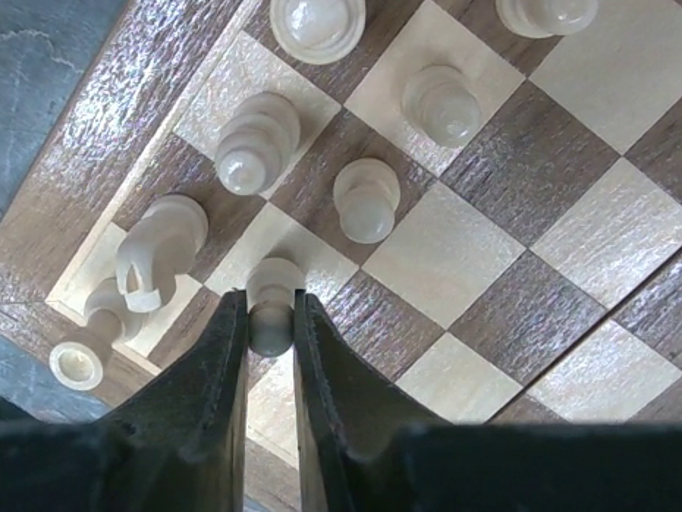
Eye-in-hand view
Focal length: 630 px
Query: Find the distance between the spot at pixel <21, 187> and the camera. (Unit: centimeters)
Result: 16.0 cm
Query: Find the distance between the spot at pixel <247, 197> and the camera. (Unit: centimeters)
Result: 16.0 cm
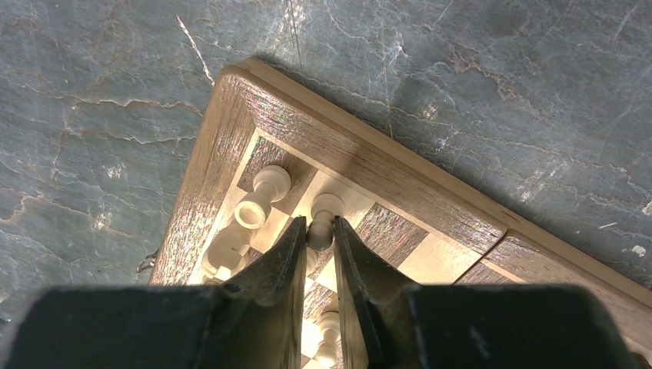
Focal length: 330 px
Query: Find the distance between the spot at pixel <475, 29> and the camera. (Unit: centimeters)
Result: 13.6 cm
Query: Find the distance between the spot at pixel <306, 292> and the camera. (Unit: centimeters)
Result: 18.7 cm
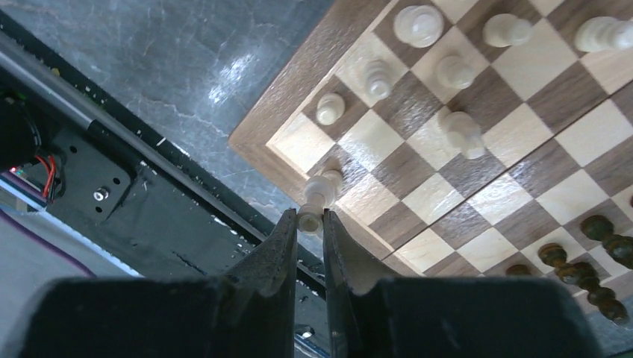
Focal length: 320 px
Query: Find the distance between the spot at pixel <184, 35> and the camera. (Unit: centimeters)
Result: 21.3 cm
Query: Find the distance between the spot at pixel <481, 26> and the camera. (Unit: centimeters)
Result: 16.6 cm
